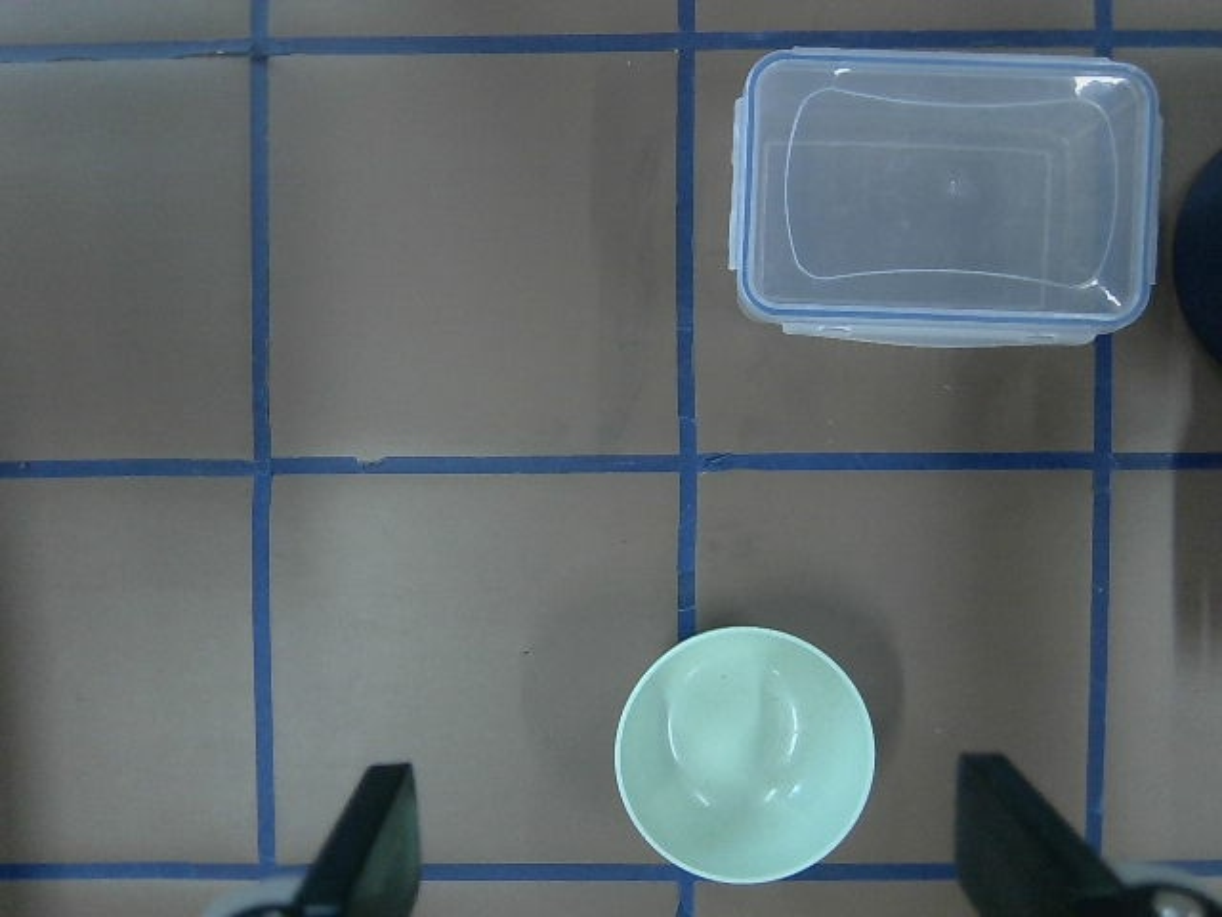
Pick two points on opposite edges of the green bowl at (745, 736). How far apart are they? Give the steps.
True size ≈ 13.4 cm
Edge pixels: (615, 755), (873, 755)
Size in pixels = 873 - 615 = 258 px
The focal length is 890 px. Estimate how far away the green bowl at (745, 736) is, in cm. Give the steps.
Depth = focal length × true size / size in pixels = 890 × 13.4 / 258 = 46.2 cm
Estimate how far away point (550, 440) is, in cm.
50.6
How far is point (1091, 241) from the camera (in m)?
0.43
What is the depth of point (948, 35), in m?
0.50
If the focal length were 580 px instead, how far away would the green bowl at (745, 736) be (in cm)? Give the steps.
Depth = focal length × true size / size in pixels = 580 × 13.4 / 258 = 30.1 cm
